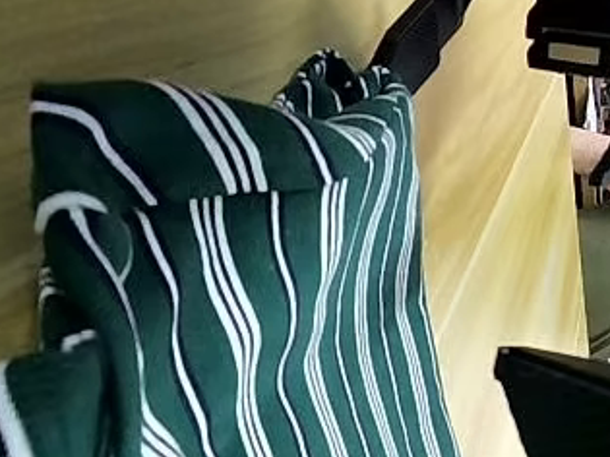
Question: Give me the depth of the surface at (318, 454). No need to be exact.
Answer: Roughly 7 inches from the viewpoint.

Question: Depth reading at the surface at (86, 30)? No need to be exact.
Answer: Depth: 5 inches.

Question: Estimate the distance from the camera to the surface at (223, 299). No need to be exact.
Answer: Maybe 6 inches.

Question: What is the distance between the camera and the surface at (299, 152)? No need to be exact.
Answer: 6 inches, roughly.

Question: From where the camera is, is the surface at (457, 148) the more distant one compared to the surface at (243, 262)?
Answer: Yep

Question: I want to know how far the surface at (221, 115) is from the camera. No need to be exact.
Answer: 5 inches, roughly.

